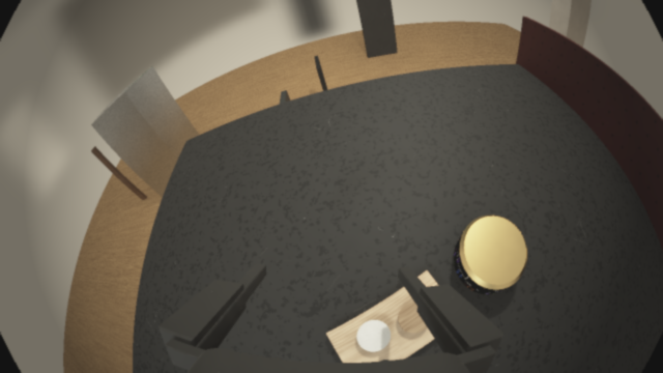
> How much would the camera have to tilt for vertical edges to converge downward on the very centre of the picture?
39 deg
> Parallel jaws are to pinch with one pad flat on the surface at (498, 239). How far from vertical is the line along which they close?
0 deg
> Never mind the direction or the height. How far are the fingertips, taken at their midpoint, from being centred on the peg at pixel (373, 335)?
5.7 cm
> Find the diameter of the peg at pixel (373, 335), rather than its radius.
3.2 cm
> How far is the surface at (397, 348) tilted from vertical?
90 deg
